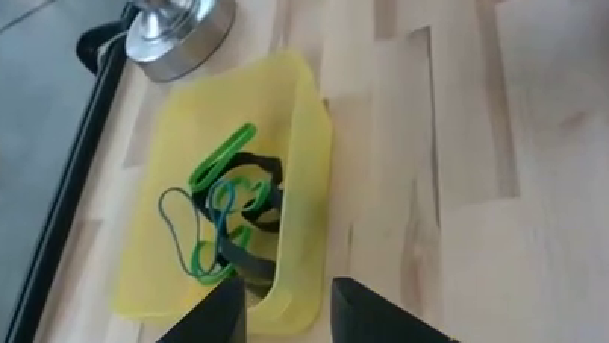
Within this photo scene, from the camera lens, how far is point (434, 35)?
1.247 feet

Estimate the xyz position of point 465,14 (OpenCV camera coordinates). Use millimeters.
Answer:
(113, -111, 377)

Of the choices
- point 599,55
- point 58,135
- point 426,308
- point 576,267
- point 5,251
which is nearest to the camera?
point 576,267

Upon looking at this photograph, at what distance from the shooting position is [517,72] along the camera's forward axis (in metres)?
0.332

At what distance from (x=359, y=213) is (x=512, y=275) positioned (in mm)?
99

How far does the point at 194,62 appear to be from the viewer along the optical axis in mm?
510

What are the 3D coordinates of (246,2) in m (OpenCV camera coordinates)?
(-0.063, -0.177, 0.529)

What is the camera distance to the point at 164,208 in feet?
1.189

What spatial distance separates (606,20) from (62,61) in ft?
9.944

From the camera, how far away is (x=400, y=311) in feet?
0.287

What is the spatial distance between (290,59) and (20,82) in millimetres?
3220

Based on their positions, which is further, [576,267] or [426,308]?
[426,308]

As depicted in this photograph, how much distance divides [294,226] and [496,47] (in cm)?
18.6

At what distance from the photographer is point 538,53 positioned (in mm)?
331

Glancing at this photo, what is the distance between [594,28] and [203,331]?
0.331 metres

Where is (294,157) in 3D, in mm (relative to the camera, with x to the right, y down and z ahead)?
(-7, -8, 301)

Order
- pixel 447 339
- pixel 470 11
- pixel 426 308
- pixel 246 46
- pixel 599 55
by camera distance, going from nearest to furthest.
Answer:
pixel 447 339 < pixel 426 308 < pixel 599 55 < pixel 470 11 < pixel 246 46

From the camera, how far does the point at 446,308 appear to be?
27.1 cm

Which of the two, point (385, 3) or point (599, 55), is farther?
point (385, 3)

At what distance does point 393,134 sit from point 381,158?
0.020 metres

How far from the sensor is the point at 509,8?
36.1cm

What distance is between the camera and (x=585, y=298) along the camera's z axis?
0.805 ft

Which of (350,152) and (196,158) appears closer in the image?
(350,152)
